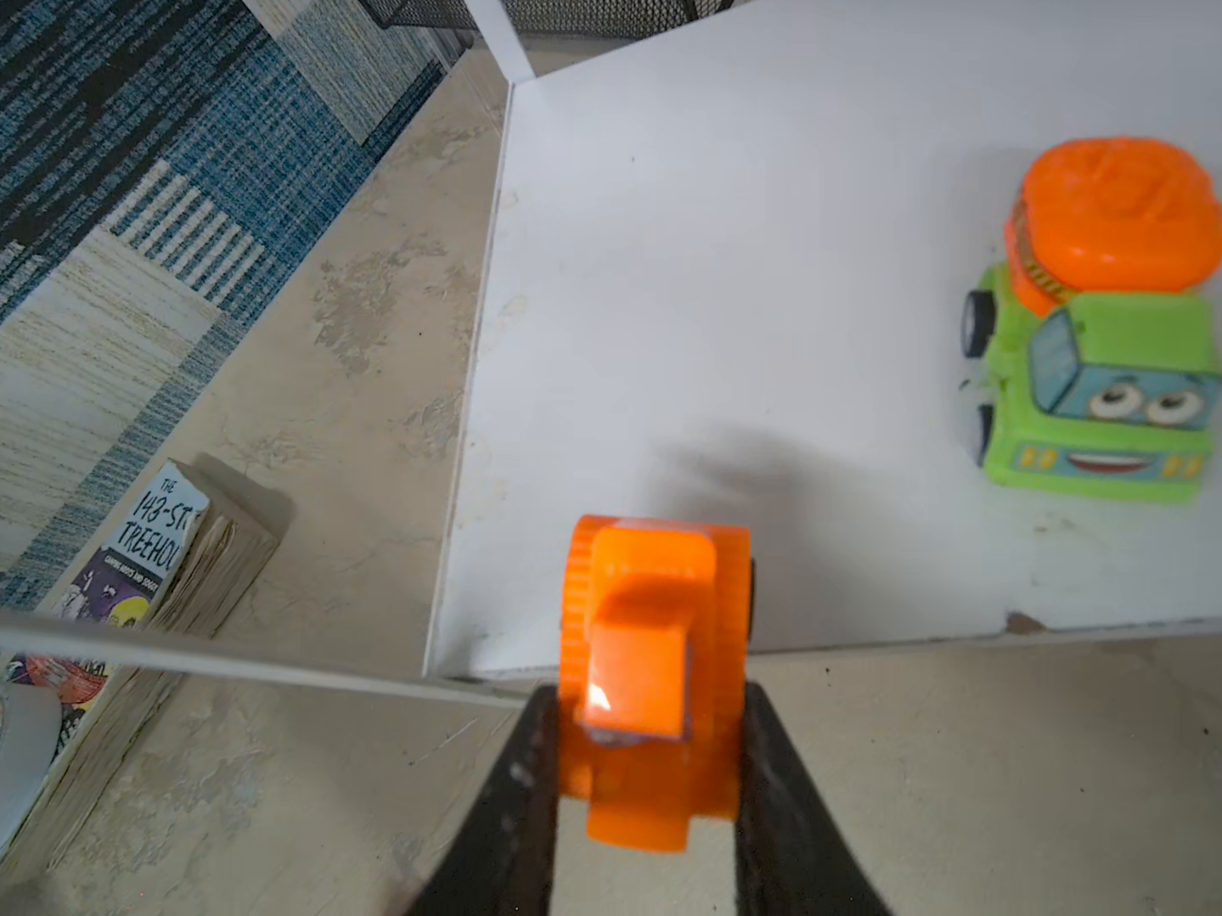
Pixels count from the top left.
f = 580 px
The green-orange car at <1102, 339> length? Approximately 5.4 cm.
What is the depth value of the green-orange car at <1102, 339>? Approximately 8.1 cm.
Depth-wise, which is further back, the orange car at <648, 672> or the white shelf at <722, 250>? The white shelf.
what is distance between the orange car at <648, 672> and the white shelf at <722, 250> Approximately 10.8 cm.
